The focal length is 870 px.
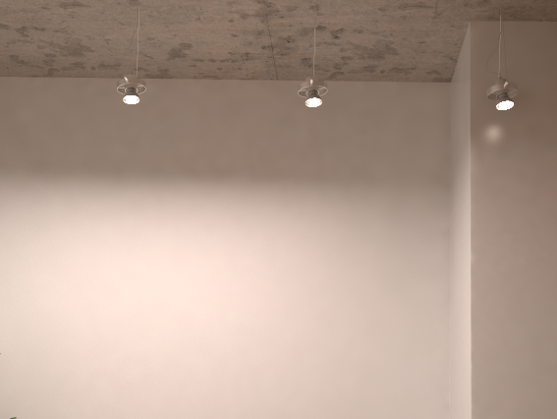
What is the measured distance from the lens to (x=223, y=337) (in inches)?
176

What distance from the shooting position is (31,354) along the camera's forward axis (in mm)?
4505

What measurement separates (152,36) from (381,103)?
128cm

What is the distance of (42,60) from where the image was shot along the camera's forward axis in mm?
4683

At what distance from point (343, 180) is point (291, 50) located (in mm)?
737

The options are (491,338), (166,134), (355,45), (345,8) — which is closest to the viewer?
(491,338)

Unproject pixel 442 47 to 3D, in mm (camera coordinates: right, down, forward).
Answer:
(808, -796, 4323)

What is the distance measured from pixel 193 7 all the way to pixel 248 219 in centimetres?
118

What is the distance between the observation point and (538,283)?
12.2ft

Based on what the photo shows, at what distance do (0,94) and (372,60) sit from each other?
2.11 m

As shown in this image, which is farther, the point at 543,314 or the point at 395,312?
the point at 395,312

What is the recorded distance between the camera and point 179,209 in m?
4.65

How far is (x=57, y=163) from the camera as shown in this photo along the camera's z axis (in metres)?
4.77

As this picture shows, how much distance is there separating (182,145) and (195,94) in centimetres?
30

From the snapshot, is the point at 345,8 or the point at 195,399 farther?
the point at 195,399

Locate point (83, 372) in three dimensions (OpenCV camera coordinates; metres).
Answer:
(-1.01, 0.85, 4.46)

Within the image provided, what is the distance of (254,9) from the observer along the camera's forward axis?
158 inches

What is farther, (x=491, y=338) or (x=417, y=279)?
(x=417, y=279)

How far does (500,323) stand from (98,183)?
89.4 inches

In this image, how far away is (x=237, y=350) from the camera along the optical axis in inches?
175

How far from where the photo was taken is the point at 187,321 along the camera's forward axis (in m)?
4.50

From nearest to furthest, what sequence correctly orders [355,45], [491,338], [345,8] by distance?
1. [491,338]
2. [345,8]
3. [355,45]

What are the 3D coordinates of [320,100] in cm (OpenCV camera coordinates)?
(18, -48, 383)
